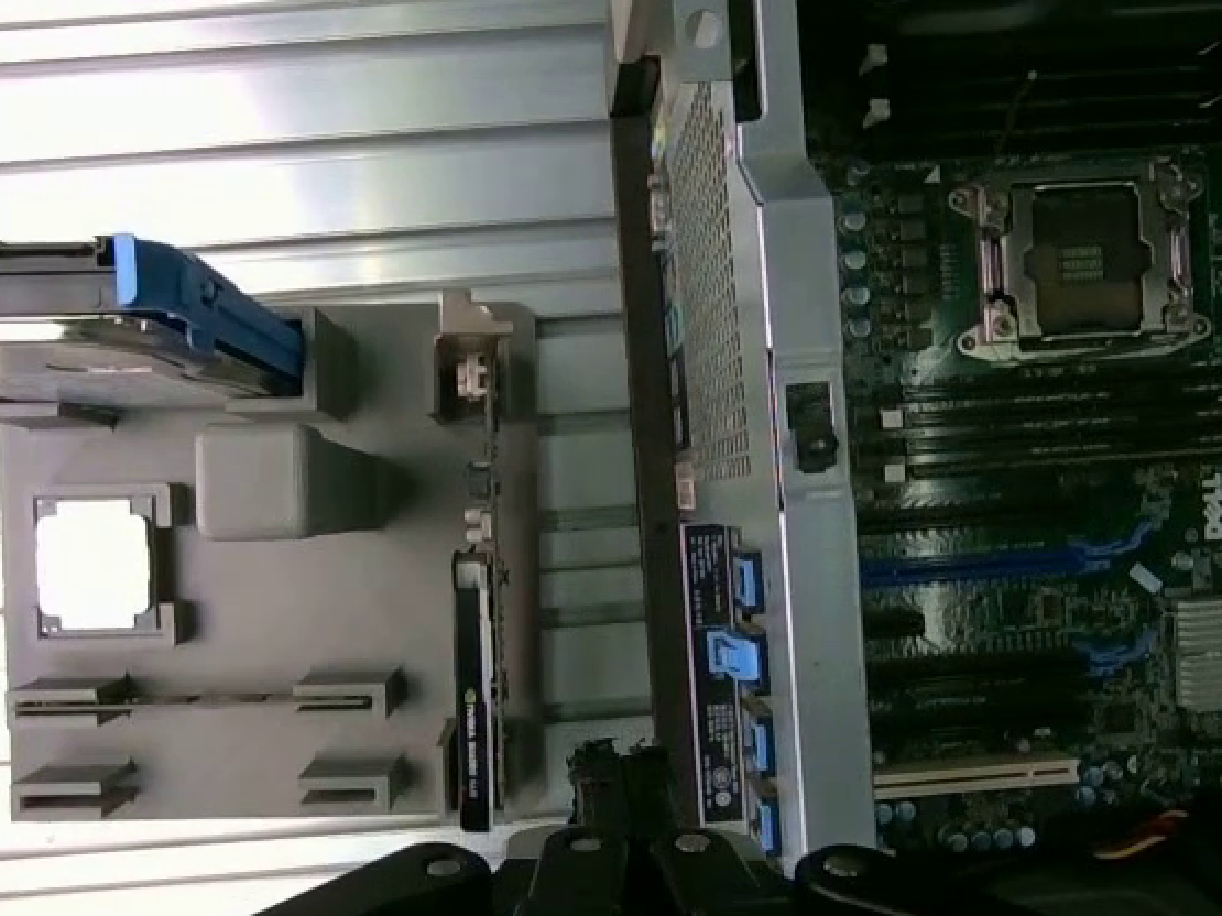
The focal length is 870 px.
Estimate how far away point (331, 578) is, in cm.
35.3
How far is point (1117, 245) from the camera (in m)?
0.336
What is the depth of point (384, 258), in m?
0.355
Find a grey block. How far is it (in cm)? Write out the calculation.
Pixel: (274, 483)
Opposite edges: (291, 426), (291, 538)
Span in the image = 538 - 426 = 112 px
True span ~ 2.8 cm
Depth = focal length * true span / span in the image = 870 * 2.8 / 112 = 21.8 cm
